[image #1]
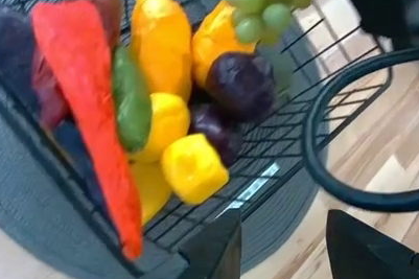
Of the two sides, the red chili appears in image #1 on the left.
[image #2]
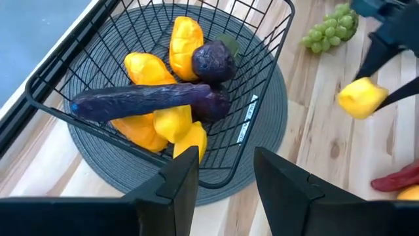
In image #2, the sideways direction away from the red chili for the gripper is left.
